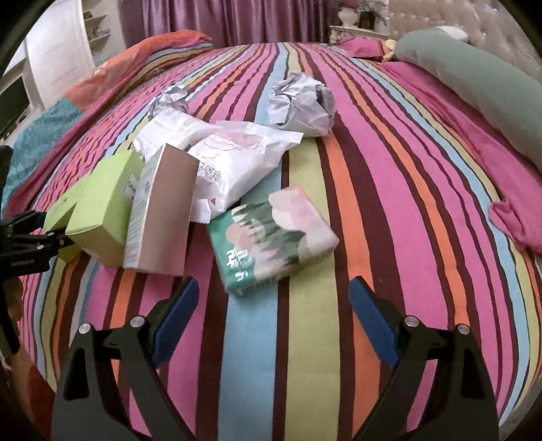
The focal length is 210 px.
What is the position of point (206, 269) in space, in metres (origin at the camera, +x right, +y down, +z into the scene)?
(-0.047, 0.033, 0.137)

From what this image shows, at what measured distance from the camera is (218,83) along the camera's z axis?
0.37 m

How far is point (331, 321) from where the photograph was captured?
0.11 m

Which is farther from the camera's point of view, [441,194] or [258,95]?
[258,95]

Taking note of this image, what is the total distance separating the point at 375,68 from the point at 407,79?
161mm

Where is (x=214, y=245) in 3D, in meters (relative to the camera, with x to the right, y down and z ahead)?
(-0.038, 0.014, 0.125)

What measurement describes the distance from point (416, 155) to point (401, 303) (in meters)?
0.18

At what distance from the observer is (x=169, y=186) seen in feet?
0.38

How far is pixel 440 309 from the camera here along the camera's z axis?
0.10m

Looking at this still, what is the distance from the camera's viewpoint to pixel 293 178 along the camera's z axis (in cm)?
18.1

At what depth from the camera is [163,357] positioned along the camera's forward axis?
0.06 meters

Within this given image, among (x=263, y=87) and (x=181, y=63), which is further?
(x=181, y=63)

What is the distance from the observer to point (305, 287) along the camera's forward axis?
0.414 feet

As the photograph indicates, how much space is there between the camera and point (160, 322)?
69 mm

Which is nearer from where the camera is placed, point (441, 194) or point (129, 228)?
point (129, 228)

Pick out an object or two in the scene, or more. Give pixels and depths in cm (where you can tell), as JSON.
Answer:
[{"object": "slim silver-sided carton", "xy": [163, 217], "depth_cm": 11.0}, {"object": "grey-green bolster", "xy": [491, 95]}]

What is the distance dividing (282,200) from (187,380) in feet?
0.44

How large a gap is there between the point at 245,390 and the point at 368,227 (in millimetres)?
141
